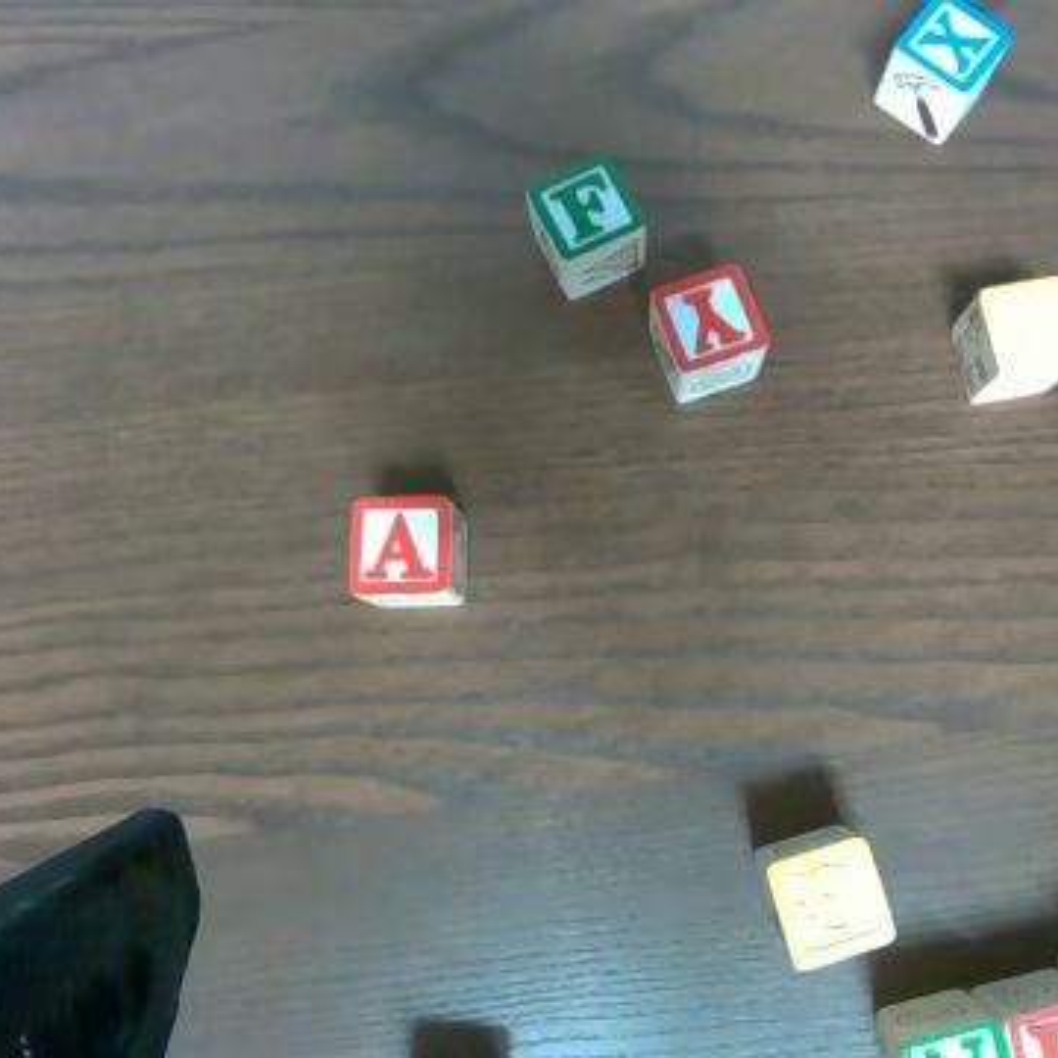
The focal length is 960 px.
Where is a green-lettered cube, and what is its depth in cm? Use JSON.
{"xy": [586, 210], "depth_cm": 31.0}
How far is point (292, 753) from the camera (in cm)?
30.6
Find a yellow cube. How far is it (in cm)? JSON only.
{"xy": [821, 865], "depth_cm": 27.3}
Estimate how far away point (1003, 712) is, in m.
0.312
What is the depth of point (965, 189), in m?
0.348
